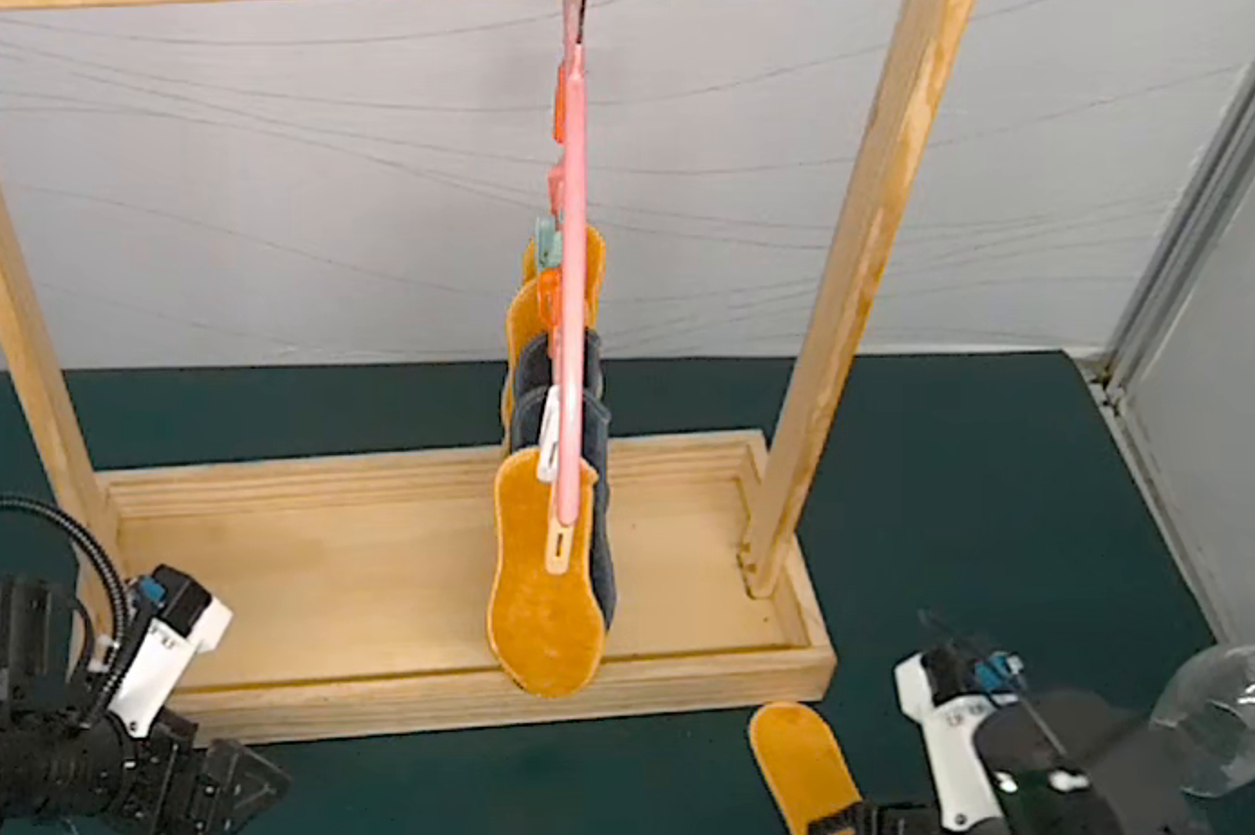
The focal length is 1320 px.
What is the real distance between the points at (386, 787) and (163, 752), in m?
0.287
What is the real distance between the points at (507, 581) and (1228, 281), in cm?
71.6
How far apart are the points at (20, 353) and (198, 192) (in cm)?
36.7
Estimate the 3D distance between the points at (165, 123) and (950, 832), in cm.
78.9
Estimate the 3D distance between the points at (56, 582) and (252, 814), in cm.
17.7
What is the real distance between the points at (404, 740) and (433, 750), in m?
0.025
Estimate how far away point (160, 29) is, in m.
1.003
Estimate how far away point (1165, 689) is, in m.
0.783
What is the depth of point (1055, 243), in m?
1.168
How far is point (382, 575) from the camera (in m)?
1.149
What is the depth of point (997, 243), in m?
1.176
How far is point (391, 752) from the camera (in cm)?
99.6
